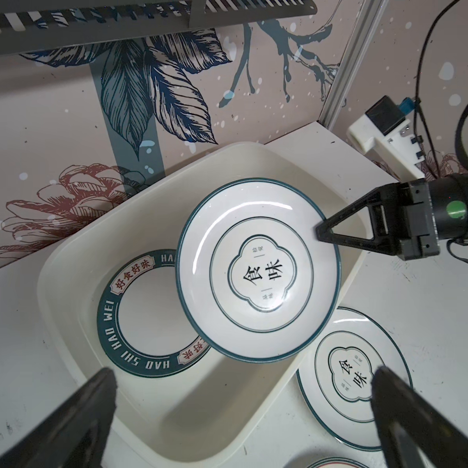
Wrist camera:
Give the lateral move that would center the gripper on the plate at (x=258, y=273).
Right 2.0 centimetres
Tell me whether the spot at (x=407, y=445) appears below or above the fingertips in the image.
Below
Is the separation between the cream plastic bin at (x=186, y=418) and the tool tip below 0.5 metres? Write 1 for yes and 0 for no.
1
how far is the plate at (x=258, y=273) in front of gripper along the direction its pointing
Roughly 17.3 centimetres
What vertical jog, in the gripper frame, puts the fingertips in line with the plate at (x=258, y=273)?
Down 8.2 centimetres
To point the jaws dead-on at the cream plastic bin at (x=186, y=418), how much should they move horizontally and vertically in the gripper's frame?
Left 7.0 centimetres, down 26.7 centimetres
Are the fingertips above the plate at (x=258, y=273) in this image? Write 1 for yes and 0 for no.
0
